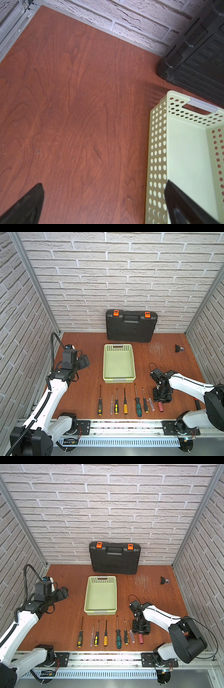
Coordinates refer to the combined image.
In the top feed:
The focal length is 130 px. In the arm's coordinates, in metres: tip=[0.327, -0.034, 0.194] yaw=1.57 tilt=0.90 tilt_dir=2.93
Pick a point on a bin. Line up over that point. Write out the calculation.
Bin: at (186, 151)
Going straight down, the gripper lands at: (83, 176)
Offset right in the image: about 0.273 m
Offset up in the image: about 0.053 m
Image right, in the arm's axes = (cos(yaw), sin(yaw)) = (cos(1.57), sin(1.57)) = (0.001, 1.000)
Image up, in the arm's axes = (-sin(yaw), cos(yaw)) = (-1.000, 0.001)
Move = offset right * image right + offset up * image up = 0.273 * (0.001, 1.000) + 0.053 * (-1.000, 0.001) = (-0.053, 0.273) m
New position = tip + move = (0.327, -0.034) + (-0.053, 0.273) = (0.274, 0.239) m
Length of the move = sqrt((-0.053)^2 + 0.273^2) = 0.278 m
Lined up before the move (within 0.02 m)? 0.278 >= 0.02, so no
